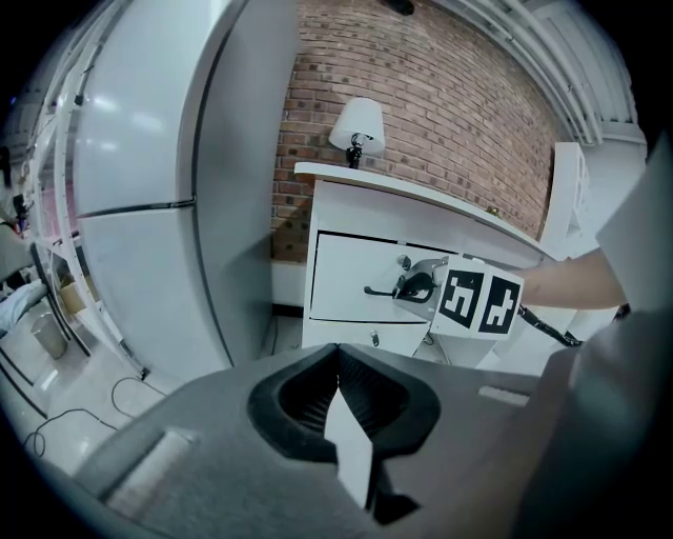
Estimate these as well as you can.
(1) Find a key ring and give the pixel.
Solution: Not in this picture.
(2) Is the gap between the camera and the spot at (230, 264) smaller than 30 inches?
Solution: Yes.
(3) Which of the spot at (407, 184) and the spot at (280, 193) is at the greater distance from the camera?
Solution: The spot at (280, 193).
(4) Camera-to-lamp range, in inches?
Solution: 16.9 inches.
